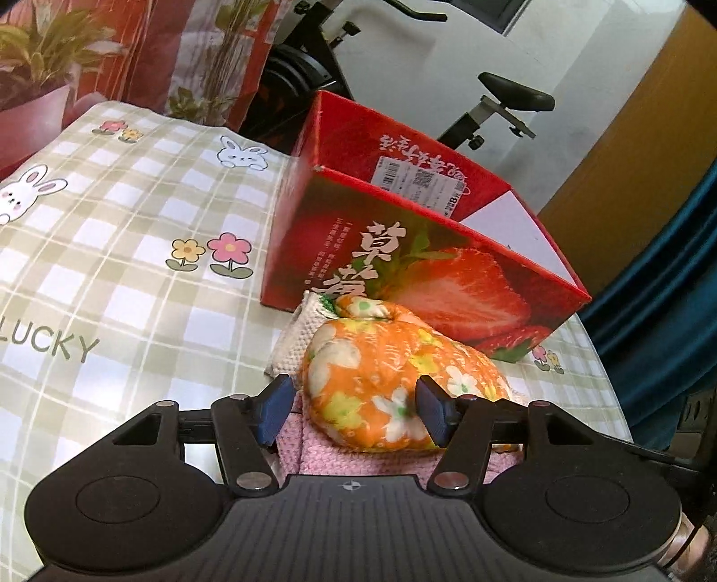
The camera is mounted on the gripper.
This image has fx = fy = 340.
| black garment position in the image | not in the image |
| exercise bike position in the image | x=502, y=99 |
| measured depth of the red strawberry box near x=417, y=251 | 23.7 cm |
